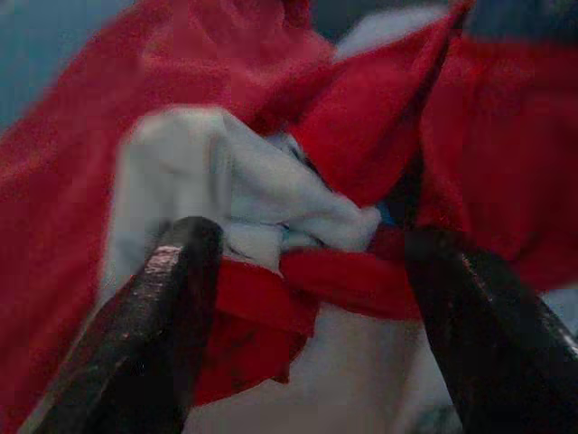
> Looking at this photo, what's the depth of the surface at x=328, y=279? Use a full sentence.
The z-distance from the camera to the surface at x=328, y=279 is 10.9 cm.
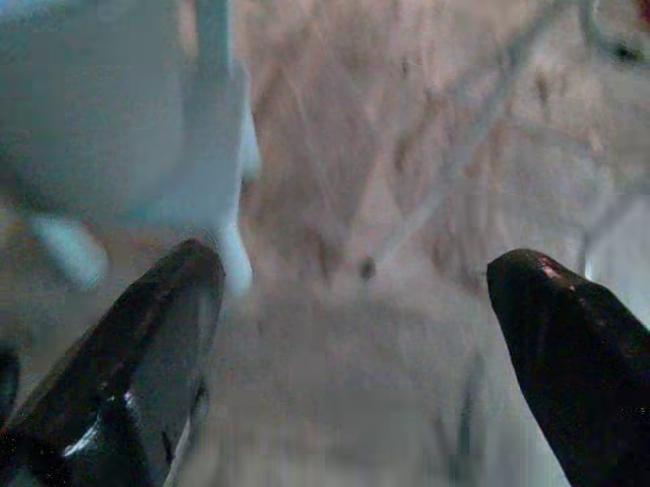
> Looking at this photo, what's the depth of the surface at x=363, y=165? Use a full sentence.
The z-distance from the camera to the surface at x=363, y=165 is 93.6 cm.
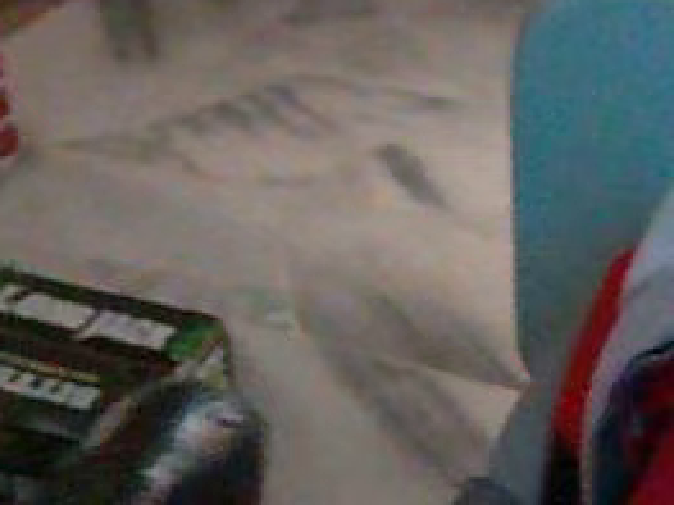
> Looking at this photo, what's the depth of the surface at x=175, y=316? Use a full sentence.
The z-distance from the camera to the surface at x=175, y=316 is 97.4 cm.
